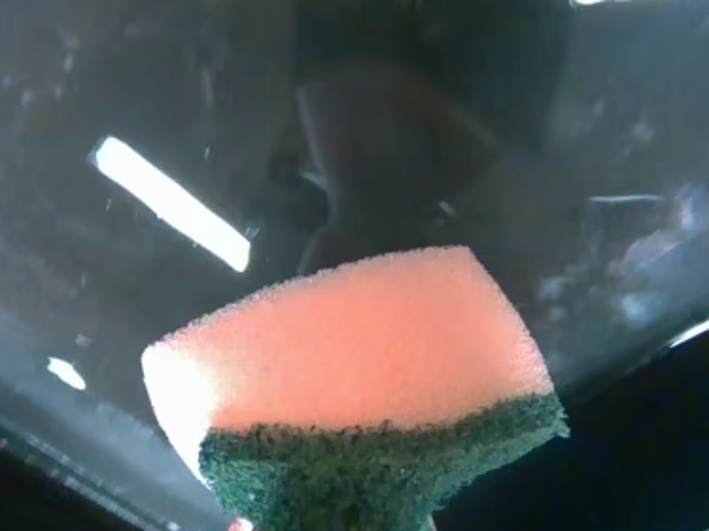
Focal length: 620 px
* **extra camera distance pixel 541,42 compared to pixel 265,526:** 3.7 cm.
* **distance from pixel 265,526 to pixel 541,42:** 8.8 cm.
* **pixel 492,140 distance from lens:** 11.6 cm.
* **pixel 157,424 distance from viewpoint:** 16.9 cm.
